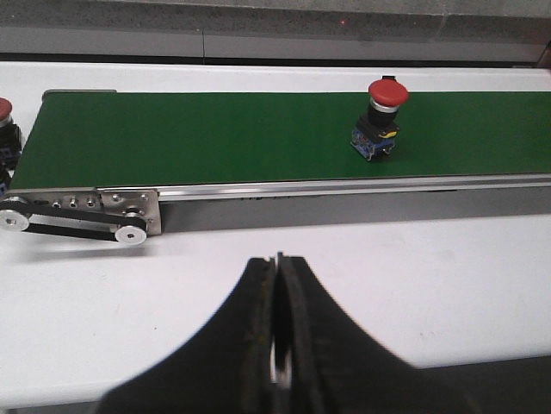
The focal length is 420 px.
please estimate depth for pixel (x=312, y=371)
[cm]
roughly 6.8 centimeters
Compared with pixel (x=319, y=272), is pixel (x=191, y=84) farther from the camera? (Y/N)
Y
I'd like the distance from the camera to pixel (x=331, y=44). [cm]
roughly 67.5 centimeters
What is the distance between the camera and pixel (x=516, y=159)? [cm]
roughly 45.8 centimeters
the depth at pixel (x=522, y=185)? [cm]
roughly 46.2 centimeters
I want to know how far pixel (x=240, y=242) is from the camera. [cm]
roughly 43.9 centimeters
